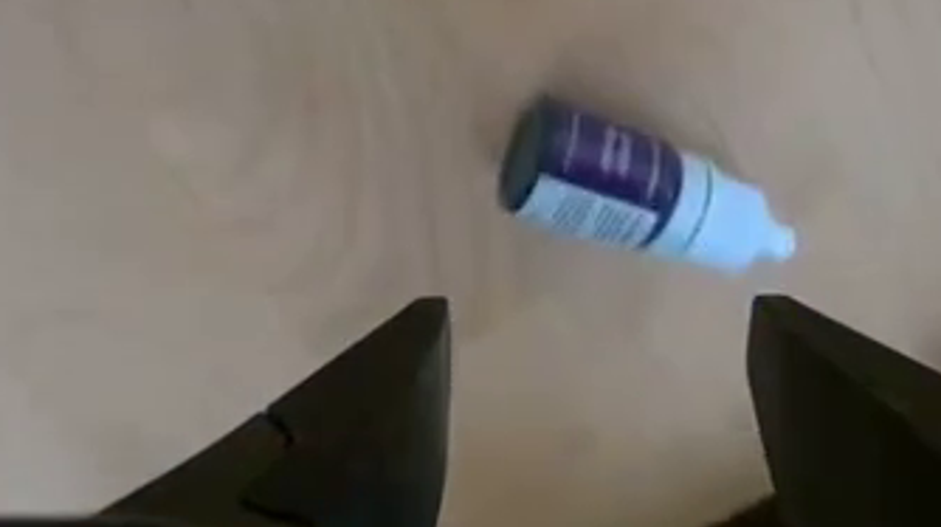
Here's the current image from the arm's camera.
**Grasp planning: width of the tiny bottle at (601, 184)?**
around 0.017 meters

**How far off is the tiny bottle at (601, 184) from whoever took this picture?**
around 0.141 meters

